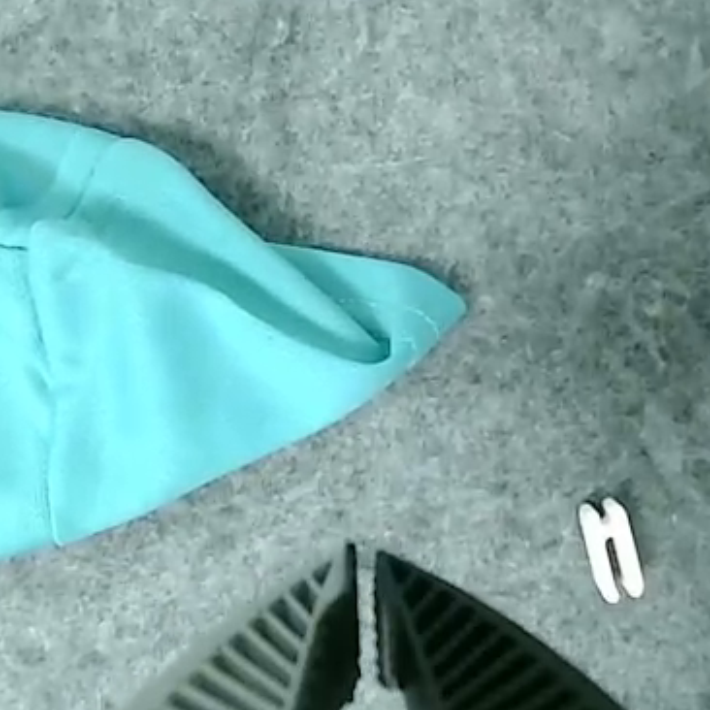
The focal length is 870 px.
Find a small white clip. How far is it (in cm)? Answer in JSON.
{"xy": [606, 548], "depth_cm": 18.5}
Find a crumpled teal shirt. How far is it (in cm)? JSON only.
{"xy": [43, 375], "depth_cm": 18.2}
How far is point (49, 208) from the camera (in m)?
0.174
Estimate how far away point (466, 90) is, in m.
0.180
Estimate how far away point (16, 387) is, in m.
0.183
